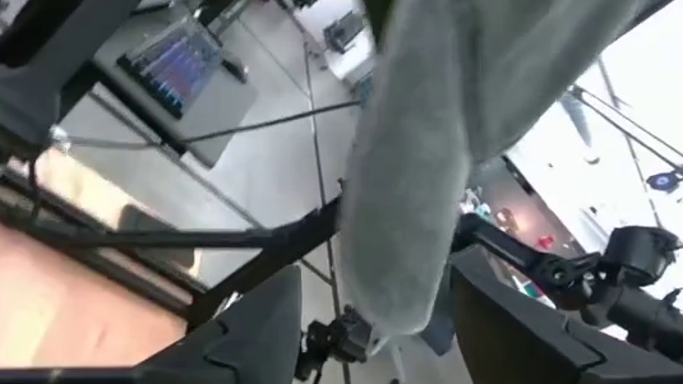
distance from camera to the point at 51,72?
It's roughly 46.2 cm from the lens.
the point at 148,277 vs the point at 338,4, which is further away
The point at 338,4 is further.
Can you tell me whether the point at 142,222 or the point at 270,333 is closer to the camera?
That would be the point at 270,333.
What's the distance to the point at 330,310 from the camera position?
That's 309.7 cm.
For the log: distance between the point at 225,350 and the point at 142,222?
approx 67.9 cm
How far apart are the point at 51,72 and the point at 270,333 in real space, point to point?
I get 52.4 cm.
How far off is the point at 225,350 from whoever took this picture?
6.2 cm, roughly.
